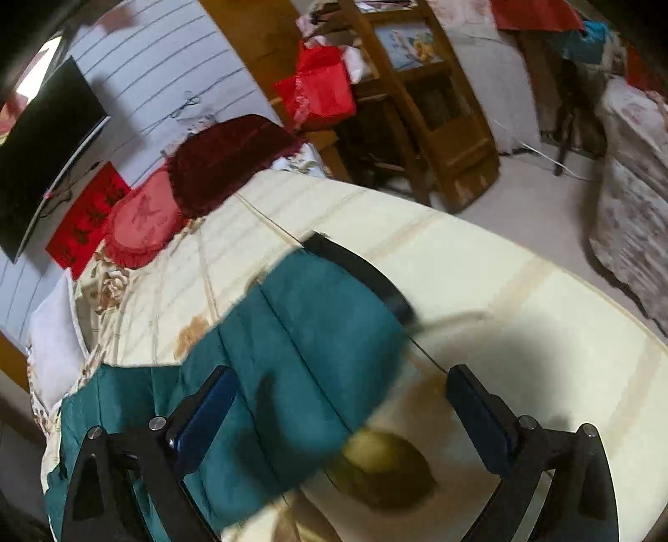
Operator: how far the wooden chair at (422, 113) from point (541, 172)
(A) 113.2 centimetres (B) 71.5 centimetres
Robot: (B)
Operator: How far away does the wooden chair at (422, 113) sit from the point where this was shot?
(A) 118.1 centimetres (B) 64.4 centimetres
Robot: (B)
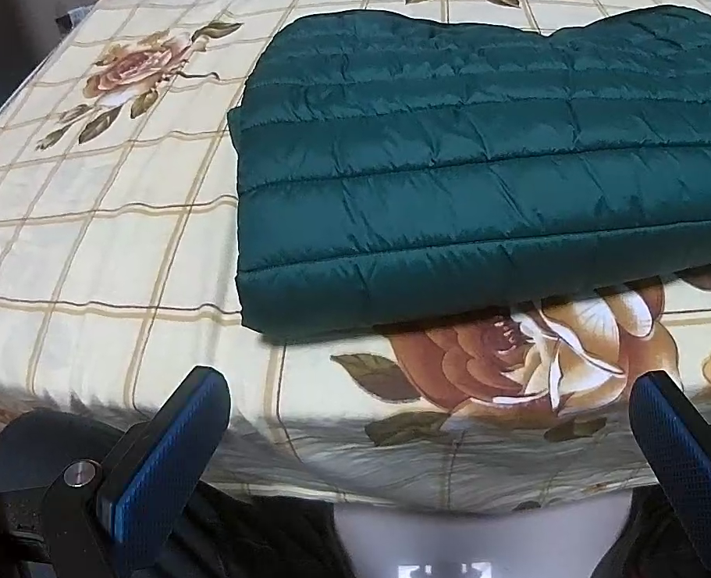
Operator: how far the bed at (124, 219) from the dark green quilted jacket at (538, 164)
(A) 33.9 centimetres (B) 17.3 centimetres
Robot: (A)
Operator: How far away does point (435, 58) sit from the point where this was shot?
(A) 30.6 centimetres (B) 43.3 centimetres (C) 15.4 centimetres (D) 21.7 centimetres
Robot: (A)
